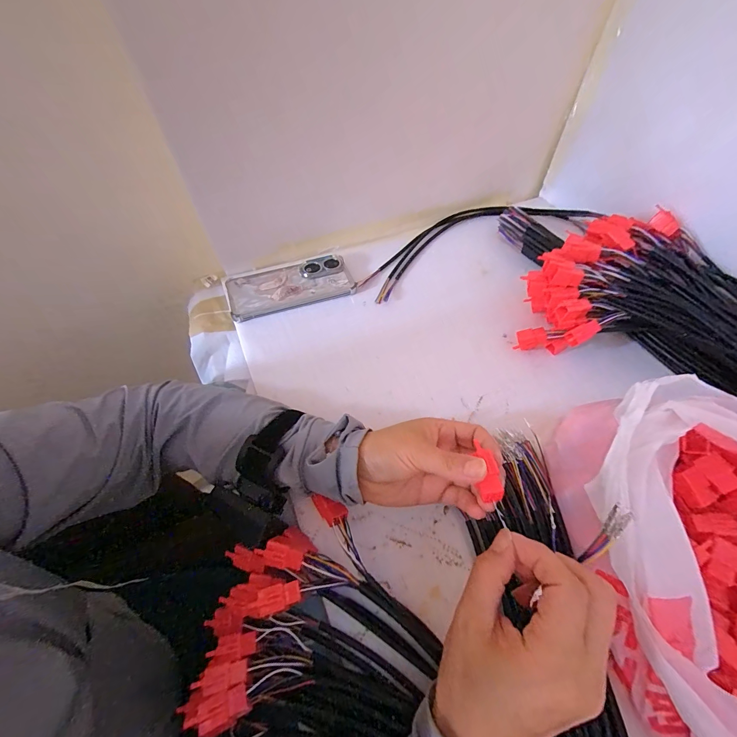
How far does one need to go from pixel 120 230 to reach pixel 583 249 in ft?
1.886

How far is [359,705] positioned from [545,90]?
685 mm

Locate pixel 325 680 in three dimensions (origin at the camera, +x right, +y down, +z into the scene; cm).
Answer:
(-3.0, 22.0, 23.8)

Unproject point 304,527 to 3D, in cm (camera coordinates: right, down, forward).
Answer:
(-5.7, 14.1, 30.0)

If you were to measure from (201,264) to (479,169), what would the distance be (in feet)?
1.454

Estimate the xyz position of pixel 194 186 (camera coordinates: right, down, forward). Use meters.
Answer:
(-0.203, -0.213, 0.395)

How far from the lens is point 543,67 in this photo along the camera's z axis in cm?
42.4

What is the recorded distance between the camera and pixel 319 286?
0.452 m

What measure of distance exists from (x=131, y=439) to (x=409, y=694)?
0.957 ft

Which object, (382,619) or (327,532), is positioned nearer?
(382,619)

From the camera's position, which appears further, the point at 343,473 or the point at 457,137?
the point at 457,137

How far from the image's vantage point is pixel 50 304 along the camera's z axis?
0.484 meters

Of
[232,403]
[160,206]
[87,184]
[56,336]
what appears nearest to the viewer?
[232,403]

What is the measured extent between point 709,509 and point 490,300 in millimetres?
307

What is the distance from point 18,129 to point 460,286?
494 millimetres

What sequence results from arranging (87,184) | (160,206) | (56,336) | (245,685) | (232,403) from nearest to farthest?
(245,685)
(232,403)
(87,184)
(160,206)
(56,336)

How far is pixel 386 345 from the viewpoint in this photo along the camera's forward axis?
0.415 meters

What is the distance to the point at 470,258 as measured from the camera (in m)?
0.509

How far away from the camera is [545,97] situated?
0.459 metres

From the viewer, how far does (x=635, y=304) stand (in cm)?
36.9

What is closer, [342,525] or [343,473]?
[343,473]

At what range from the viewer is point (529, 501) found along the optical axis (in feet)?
0.940

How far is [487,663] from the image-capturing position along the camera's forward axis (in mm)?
174
